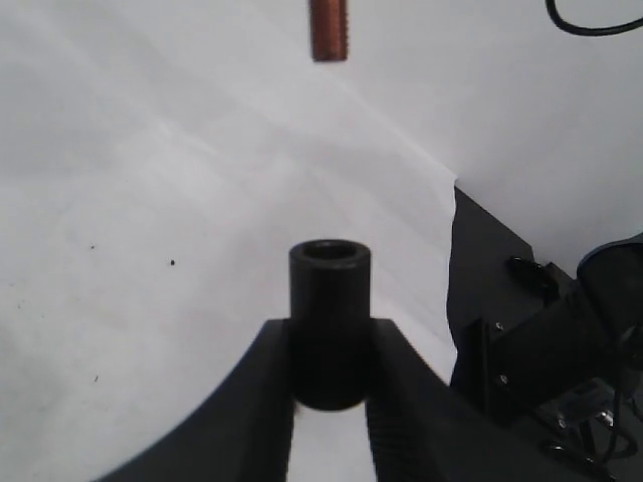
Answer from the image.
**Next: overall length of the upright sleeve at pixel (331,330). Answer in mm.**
38 millimetres.

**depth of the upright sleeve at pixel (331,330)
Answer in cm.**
10.5 centimetres.

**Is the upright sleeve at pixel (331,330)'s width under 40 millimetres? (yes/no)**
Yes.

